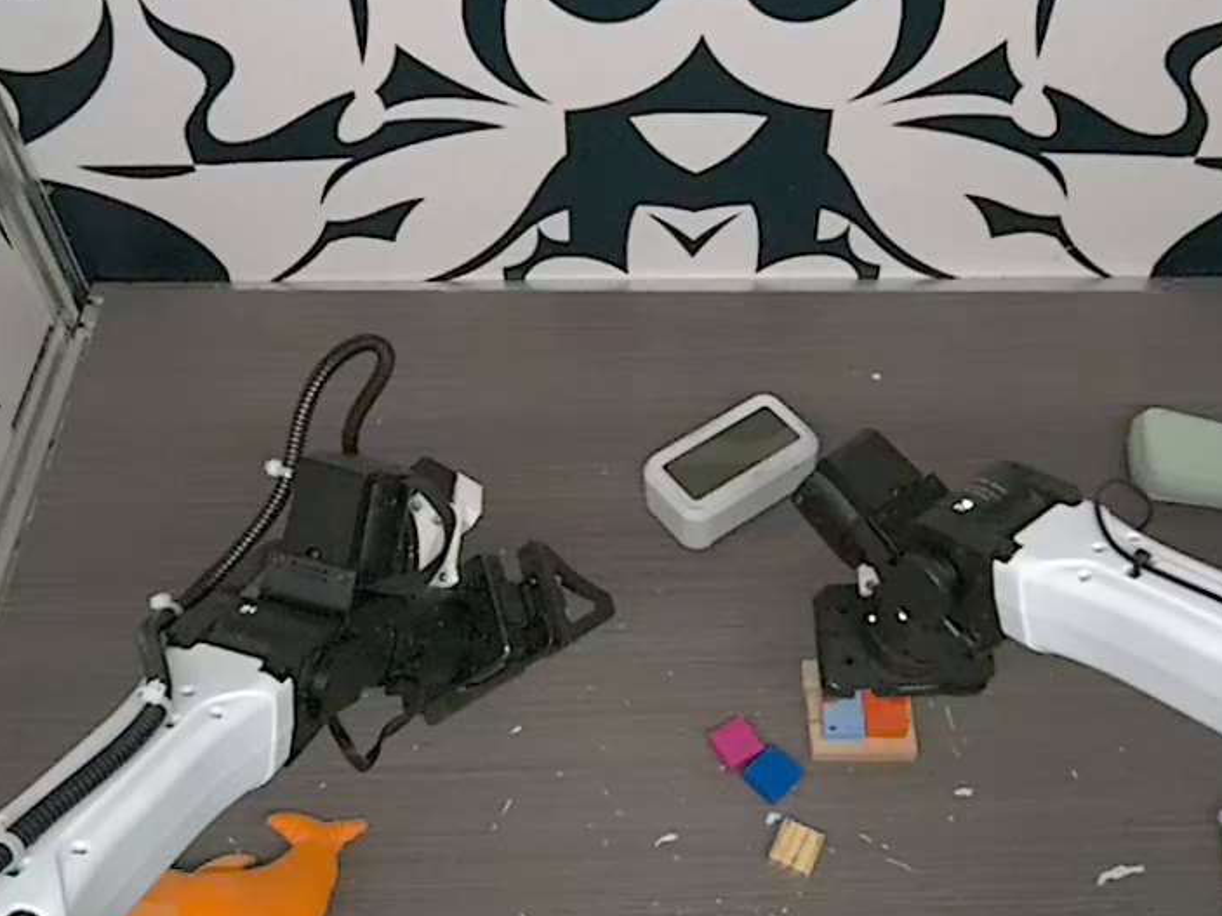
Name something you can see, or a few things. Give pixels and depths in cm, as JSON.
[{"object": "small natural wood cube", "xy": [795, 847], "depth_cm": 88.3}, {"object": "blue cube block", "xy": [772, 774], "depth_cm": 93.1}, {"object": "magenta cube block", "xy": [737, 744], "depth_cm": 93.9}, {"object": "pale green case", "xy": [1207, 458], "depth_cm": 108.3}, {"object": "white digital clock", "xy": [737, 464], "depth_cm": 104.7}]
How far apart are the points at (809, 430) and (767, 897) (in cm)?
36.9
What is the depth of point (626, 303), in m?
1.278
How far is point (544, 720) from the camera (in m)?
0.956
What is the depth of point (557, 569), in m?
0.788
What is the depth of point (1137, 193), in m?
1.204
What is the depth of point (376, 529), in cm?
69.9
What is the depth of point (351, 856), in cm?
89.7
